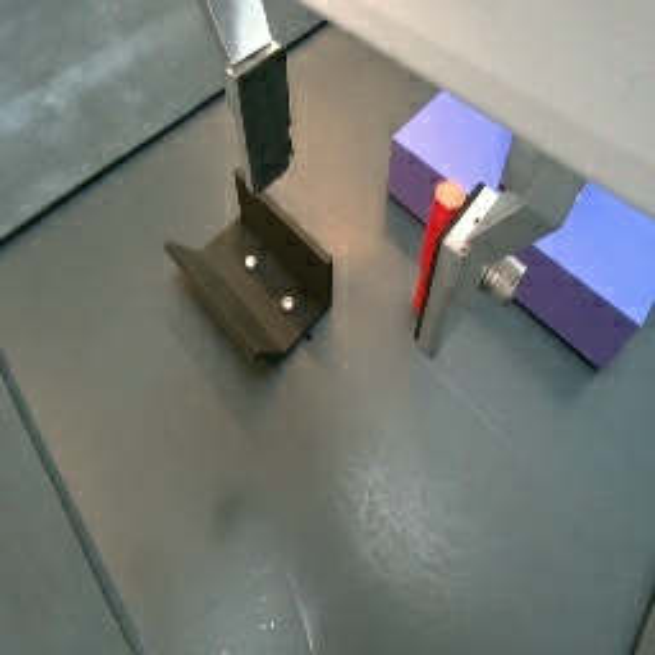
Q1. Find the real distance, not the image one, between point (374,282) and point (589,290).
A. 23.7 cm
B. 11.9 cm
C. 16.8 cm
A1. C

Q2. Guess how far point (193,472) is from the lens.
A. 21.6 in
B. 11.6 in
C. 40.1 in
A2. B

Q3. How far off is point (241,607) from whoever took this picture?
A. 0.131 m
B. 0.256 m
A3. B

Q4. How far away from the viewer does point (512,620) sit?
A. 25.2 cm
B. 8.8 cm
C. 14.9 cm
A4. A

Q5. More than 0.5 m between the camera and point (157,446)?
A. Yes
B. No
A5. B

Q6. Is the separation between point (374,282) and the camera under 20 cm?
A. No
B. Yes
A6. A

